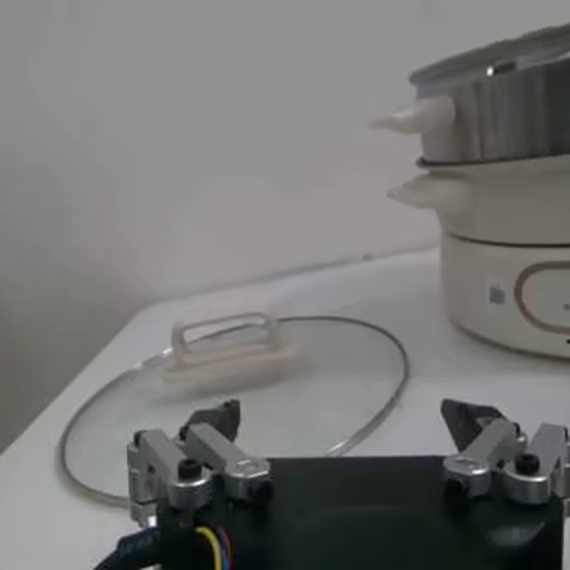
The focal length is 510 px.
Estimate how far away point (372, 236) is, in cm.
75.6
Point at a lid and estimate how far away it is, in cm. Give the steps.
Pixel: (319, 389)
Opposite edges: (62, 436), (406, 357)
Apparent span = √((406 − 62)² + (436 − 357)²) = 353 px
True span ≈ 29.2 cm
Depth = focal length × true span / apparent span = 510 × 29.2 / 353 = 42.2 cm
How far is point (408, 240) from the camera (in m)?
0.756
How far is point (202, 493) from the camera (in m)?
0.151
